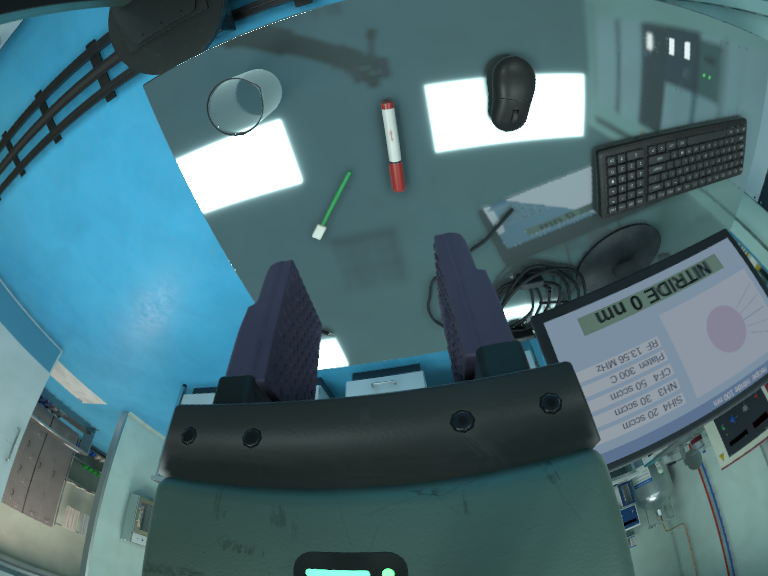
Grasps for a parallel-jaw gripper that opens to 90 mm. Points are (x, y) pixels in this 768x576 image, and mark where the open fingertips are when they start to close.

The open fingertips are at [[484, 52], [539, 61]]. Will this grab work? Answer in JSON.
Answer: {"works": false, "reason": "slips"}

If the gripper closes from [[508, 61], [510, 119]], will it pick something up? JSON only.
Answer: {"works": false, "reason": "too_narrow"}

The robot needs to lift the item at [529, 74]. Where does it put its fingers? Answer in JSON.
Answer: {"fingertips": [[480, 92], [537, 90]]}

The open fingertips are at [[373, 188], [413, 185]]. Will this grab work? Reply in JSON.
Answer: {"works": false, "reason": "off_balance"}

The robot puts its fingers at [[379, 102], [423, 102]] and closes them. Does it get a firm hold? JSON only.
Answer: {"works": false, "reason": "off_balance"}

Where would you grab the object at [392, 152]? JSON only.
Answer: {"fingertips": [[379, 147], [407, 144]]}

